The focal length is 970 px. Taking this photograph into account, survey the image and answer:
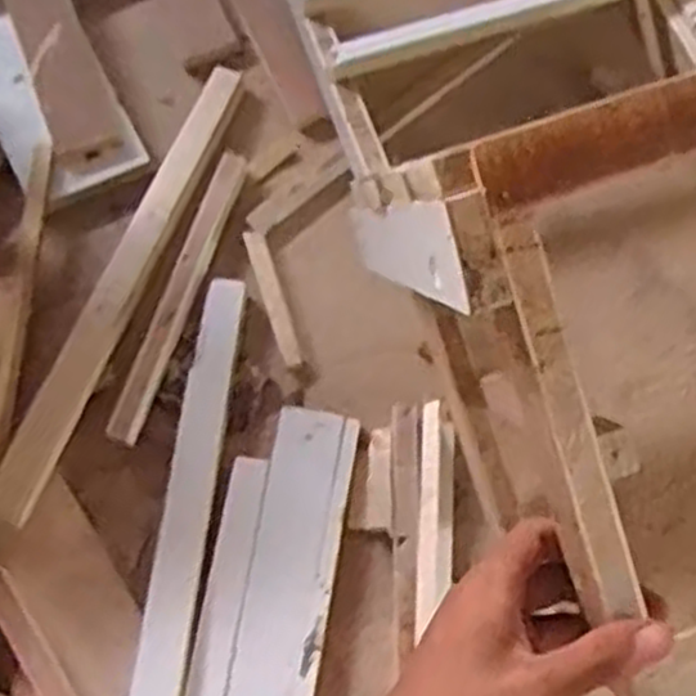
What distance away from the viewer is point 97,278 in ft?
2.48

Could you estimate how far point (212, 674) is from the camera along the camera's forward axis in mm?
641

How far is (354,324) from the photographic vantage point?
0.75 meters

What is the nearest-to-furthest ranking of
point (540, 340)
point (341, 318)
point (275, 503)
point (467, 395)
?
1. point (540, 340)
2. point (467, 395)
3. point (275, 503)
4. point (341, 318)

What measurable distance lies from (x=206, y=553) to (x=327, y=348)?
18.0cm

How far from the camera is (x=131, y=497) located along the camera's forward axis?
2.308ft

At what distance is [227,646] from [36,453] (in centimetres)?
19.3

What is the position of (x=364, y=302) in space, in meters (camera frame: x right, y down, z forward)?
(0.014, -0.034, 0.760)

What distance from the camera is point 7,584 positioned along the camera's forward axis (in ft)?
2.20

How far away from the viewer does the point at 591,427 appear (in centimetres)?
40.0

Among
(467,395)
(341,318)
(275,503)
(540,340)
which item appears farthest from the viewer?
(341,318)

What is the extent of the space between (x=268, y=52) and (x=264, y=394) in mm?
311

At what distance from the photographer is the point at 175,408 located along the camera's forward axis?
2.378ft

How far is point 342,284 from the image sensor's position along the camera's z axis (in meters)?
0.76

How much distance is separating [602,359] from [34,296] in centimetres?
43.0

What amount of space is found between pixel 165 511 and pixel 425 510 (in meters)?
0.18

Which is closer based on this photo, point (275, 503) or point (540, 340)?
point (540, 340)

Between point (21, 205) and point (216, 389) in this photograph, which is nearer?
point (216, 389)

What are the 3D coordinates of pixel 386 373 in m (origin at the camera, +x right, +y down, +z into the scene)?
(0.031, 0.021, 0.752)

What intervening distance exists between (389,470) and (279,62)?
14.84 inches

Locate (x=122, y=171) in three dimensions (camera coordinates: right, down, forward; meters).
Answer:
(-0.178, -0.139, 0.802)

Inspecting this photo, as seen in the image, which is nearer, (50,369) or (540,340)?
(540,340)

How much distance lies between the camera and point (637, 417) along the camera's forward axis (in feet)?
2.33
